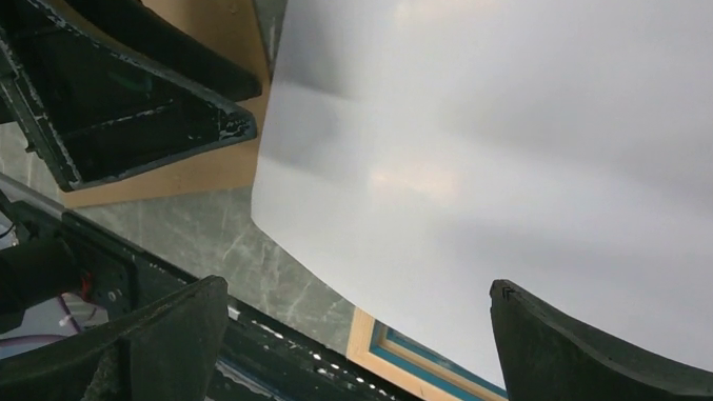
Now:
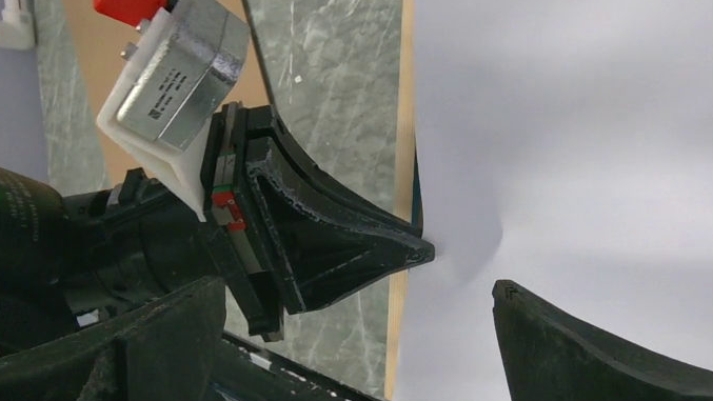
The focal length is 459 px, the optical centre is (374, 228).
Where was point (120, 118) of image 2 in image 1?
moved
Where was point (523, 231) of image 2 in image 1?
[600, 212]
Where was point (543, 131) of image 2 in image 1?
[663, 82]
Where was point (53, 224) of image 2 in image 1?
moved
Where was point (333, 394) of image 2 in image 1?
[316, 356]
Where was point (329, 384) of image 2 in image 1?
[311, 346]
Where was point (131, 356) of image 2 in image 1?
on the gripper
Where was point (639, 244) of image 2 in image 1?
out of view
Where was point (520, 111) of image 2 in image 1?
[634, 48]
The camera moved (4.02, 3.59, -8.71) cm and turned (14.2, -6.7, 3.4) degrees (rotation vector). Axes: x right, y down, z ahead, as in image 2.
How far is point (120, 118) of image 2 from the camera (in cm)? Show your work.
In image 1: it moved, so can't triangulate
Depth ≈ 14.5 cm
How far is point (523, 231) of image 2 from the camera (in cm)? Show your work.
In image 1: (600, 212)
Lens distortion: small
Without the rotation = (600, 212) rotated by (-14.2, 6.7, -3.4) degrees = (679, 314)
Shift in x = 679 - 523 = 156 px
Pixels from centre = 679 - 374 = 305 px
Depth = (focal length * move right - pixels from centre * move ahead) / shift = (459 * 4.02 - 305 * (-8.71)) / 156 = (1845.18 - (-2656.55)) / 156 = 4501.73 / 156 = 28.9 cm
